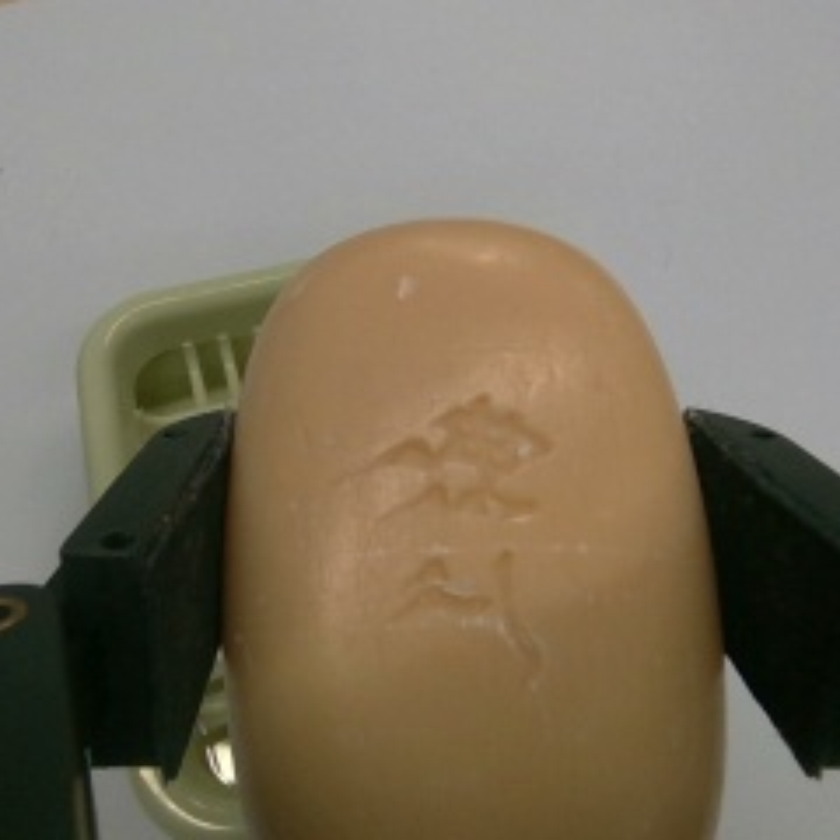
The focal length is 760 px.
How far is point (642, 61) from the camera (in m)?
0.279
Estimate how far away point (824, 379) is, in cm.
21.3
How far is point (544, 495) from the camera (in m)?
0.076
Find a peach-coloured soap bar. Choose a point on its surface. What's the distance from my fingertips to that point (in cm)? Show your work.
Where the fingertips would meet: at (443, 470), depth: about 11.4 cm
Peach-coloured soap bar: at (474, 649), depth: about 7.0 cm
Forward = object depth - fingertip depth = 7.0 - 11.4 = -4.4 cm
Right of the fingertips: about -0.1 cm
Down from the fingertips: about 1.4 cm
Total distance = sqrt(forward^2 + right^2 + down^2) = sqrt((-4.4)^2 + (-0.1)^2 + 1.4^2) = 4.6 cm
